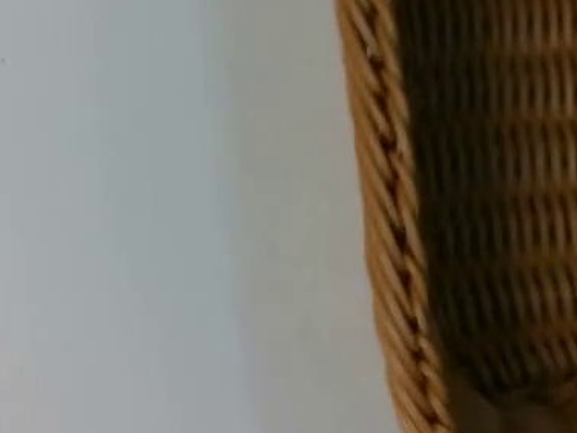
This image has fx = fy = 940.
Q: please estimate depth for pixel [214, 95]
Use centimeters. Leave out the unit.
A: 31.5
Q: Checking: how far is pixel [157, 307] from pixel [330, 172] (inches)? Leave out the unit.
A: 2.9
